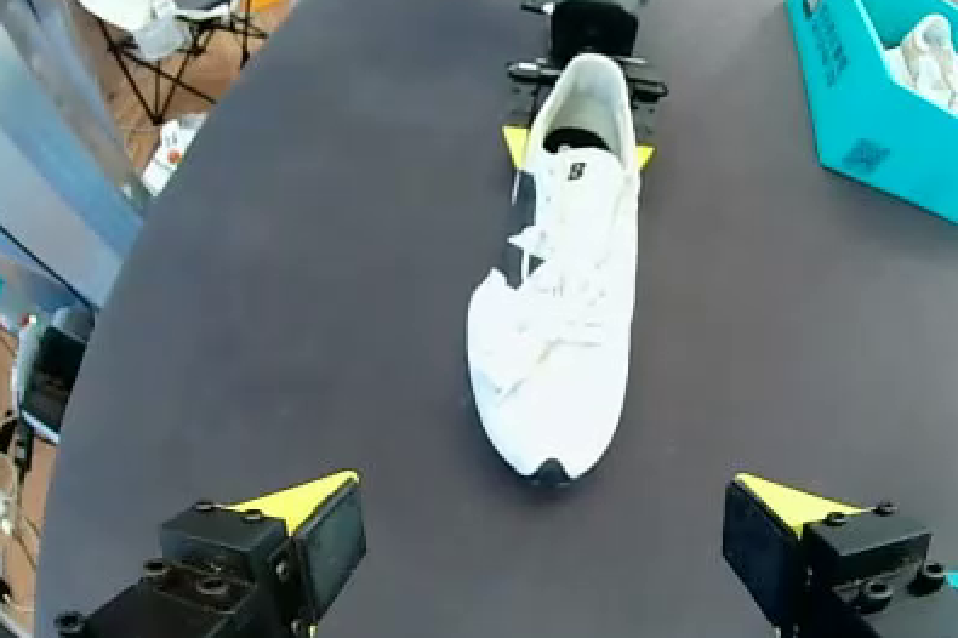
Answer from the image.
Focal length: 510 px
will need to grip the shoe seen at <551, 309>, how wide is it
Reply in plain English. A gripper closing on the shoe seen at <551, 309> needs an opening of about 84 mm.
